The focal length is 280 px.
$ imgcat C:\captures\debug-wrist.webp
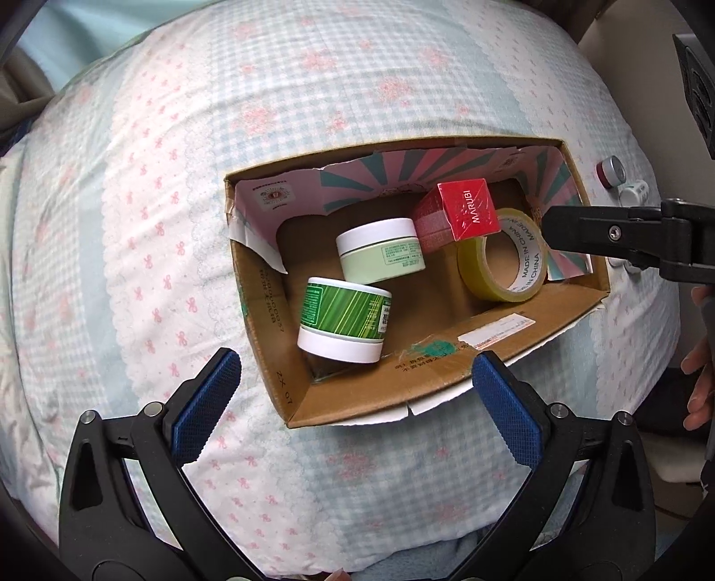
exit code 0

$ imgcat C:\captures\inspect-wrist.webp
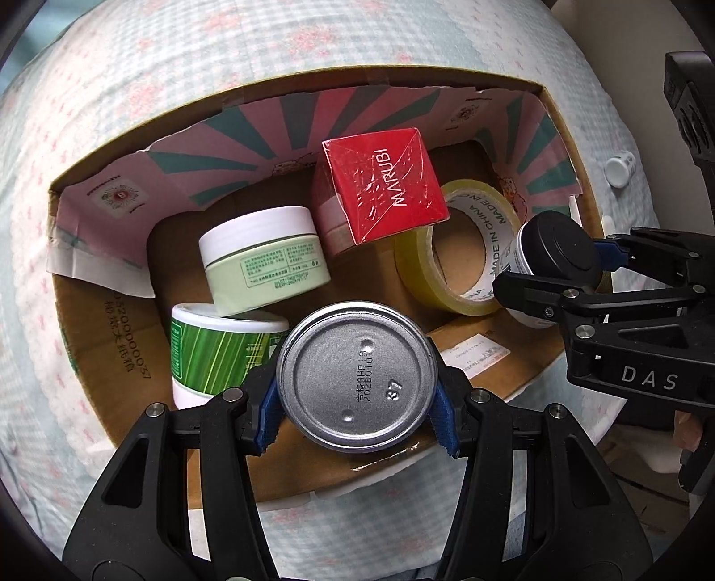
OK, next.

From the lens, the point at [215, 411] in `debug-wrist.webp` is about 87 millimeters away.
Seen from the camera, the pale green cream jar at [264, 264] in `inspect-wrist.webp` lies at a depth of 118 millimeters.
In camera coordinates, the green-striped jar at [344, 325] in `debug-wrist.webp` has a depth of 186 millimeters.
